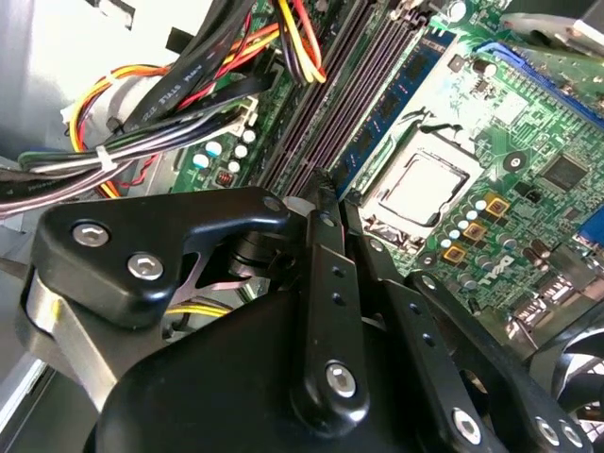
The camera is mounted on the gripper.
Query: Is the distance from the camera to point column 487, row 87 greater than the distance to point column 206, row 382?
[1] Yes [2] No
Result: 1
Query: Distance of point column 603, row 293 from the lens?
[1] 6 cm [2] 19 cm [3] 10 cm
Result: 2
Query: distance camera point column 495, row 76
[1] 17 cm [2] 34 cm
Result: 1
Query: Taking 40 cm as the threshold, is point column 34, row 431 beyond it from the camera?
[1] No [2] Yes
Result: 1
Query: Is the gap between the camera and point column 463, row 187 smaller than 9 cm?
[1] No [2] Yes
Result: 1
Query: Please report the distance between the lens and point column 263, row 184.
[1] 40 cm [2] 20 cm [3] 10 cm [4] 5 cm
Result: 2
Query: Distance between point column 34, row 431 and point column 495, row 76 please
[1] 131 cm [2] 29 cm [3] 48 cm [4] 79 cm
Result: 2
